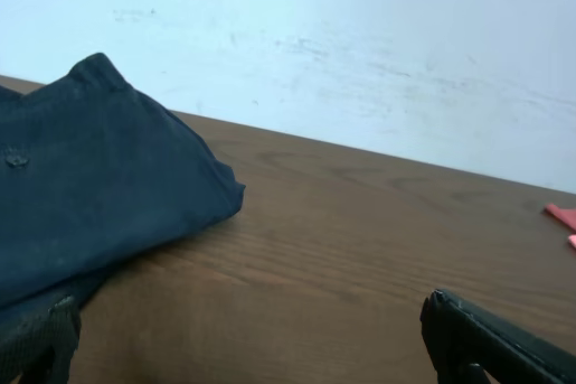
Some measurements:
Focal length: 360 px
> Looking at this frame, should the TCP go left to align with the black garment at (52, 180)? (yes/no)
yes
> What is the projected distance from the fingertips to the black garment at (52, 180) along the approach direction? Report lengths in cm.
I'd say 18.3 centimeters.
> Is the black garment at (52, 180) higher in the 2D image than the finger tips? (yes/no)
Yes.
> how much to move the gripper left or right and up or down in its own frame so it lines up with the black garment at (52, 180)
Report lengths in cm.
It's 15.5 centimeters to the left and 5.0 centimeters down.
